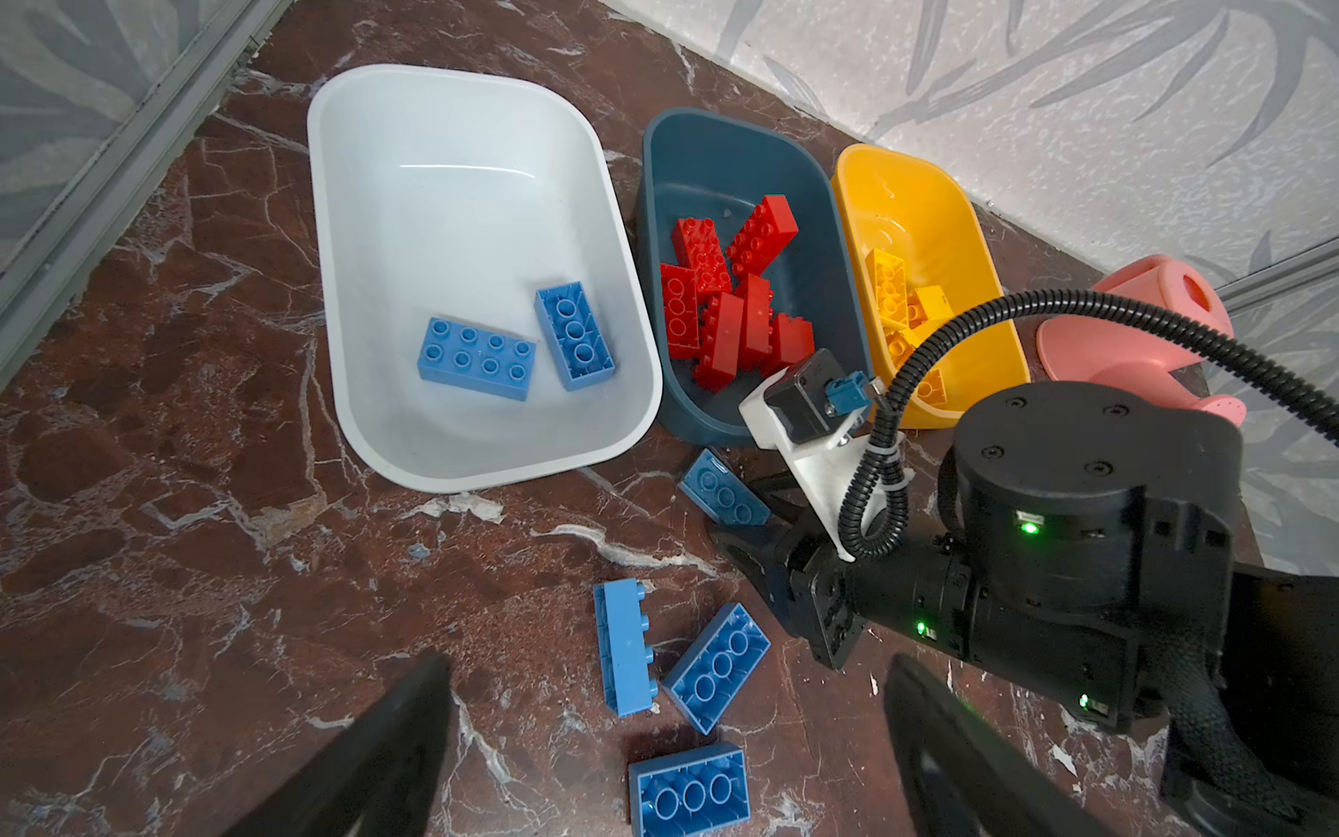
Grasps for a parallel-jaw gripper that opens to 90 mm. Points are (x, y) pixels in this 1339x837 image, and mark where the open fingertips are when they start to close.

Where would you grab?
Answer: [[413, 354], [541, 379]]

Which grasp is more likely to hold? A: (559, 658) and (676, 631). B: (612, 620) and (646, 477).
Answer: A

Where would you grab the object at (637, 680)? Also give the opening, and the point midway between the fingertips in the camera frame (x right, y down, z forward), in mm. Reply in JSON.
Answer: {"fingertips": [[581, 649], [657, 632]], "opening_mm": 47, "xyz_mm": [-28, 124, 279]}

